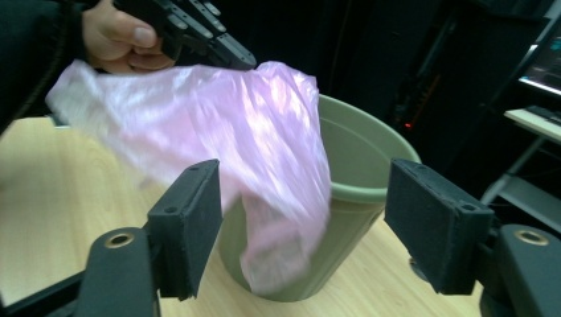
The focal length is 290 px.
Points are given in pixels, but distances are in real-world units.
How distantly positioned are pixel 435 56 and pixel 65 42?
6.850 feet

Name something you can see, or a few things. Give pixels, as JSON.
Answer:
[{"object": "bag", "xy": [218, 126]}]

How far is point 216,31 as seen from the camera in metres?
0.260

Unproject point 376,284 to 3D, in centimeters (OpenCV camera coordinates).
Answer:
(13.7, 17.7, 40.4)

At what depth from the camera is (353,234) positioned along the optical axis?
278 mm

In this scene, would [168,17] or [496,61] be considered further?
[496,61]

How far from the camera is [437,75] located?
1886mm

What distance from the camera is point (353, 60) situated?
163.3cm

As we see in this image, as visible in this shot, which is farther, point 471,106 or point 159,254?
point 471,106

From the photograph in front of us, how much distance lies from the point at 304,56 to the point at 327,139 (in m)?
1.265

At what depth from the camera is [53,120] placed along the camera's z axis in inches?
19.95

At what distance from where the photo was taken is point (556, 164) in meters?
1.552

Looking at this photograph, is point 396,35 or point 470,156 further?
point 470,156

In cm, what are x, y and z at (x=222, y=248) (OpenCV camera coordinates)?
(-7.0, 11.2, 35.8)

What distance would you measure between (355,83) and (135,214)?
151.5cm

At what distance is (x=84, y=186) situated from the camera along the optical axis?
0.410 meters

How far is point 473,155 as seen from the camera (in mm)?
1650
